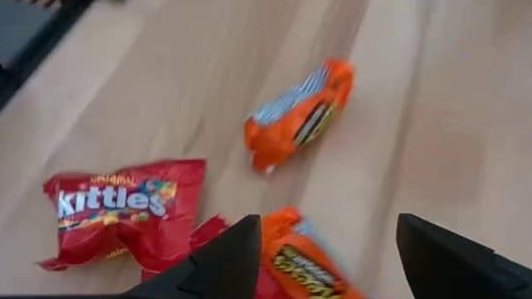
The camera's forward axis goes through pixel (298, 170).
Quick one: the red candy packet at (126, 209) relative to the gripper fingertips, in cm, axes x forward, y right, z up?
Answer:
(3.8, -9.0, 0.1)
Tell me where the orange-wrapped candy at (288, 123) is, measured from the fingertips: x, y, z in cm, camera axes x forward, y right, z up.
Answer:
(6.0, -1.7, 4.4)
